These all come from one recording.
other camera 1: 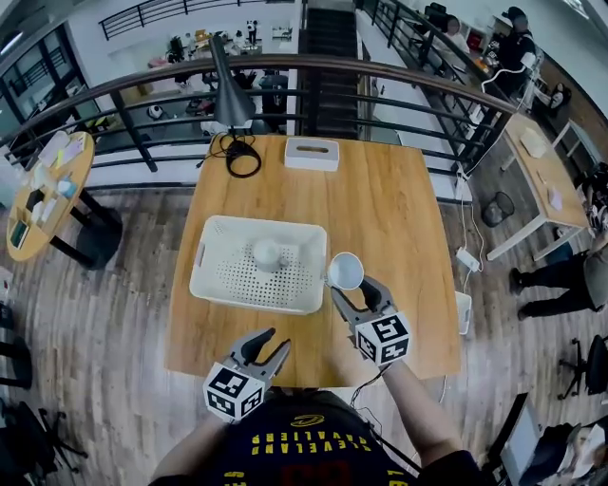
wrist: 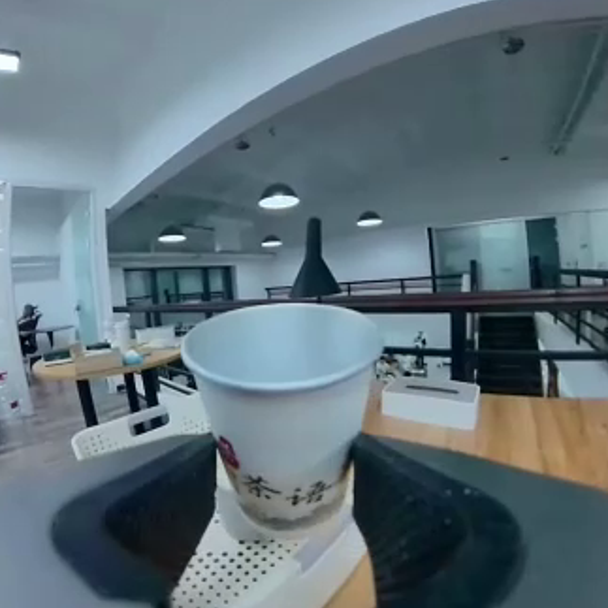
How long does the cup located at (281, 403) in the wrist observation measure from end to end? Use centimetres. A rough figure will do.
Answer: 7 cm
